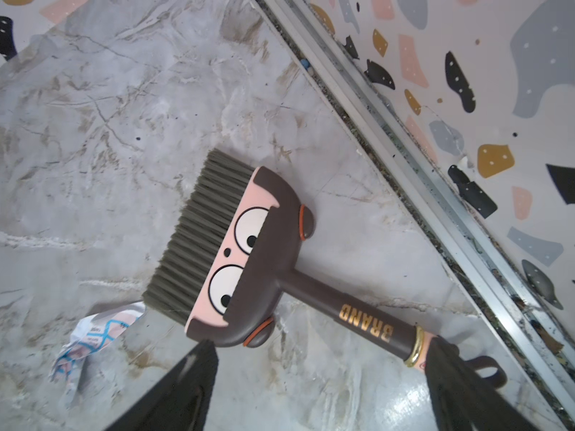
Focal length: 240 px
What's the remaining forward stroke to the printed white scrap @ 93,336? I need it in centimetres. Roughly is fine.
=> Only counting the approach direction, the printed white scrap @ 93,336 is forward of the fingertip plane by 9 centimetres.
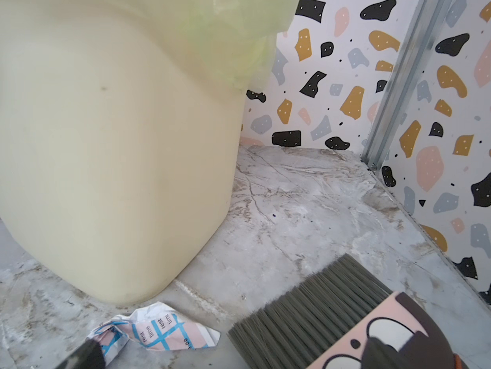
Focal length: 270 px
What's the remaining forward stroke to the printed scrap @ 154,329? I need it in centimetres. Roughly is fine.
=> Only counting the approach direction, the printed scrap @ 154,329 is forward of the fingertip plane by 8 centimetres.
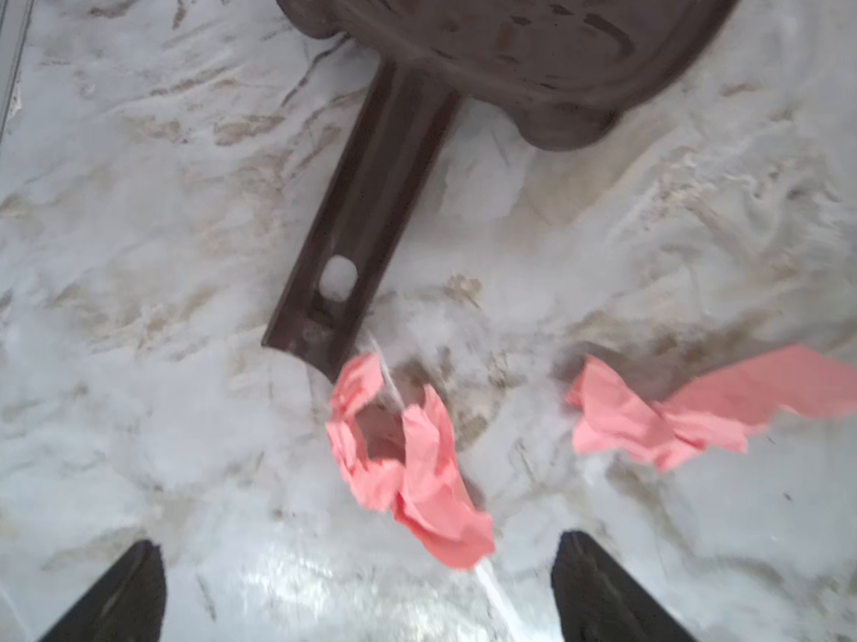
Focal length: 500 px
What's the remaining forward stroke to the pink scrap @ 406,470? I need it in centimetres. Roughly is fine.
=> Only counting the approach direction, the pink scrap @ 406,470 is forward of the fingertip plane by 6 centimetres.
